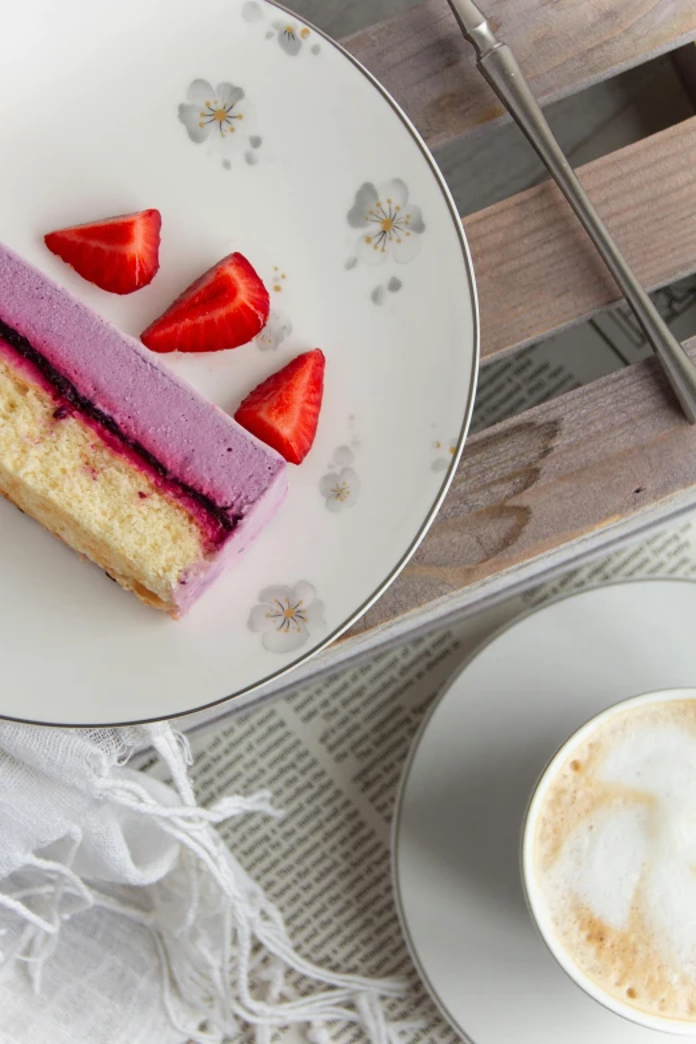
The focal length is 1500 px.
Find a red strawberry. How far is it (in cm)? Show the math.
Location: (214, 311)
Opposite edges: (148, 347), (262, 283)
Size in the image = √((262 − 148)² + (347 − 283)²) = 131 px
Physical size ≈ 3.2 cm
Distance from the camera = focal length × physical size / size in the image = 1500 × 3.2 / 131 = 36.6 cm
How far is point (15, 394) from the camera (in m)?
0.372
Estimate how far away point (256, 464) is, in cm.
36.4
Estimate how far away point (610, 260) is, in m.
0.375
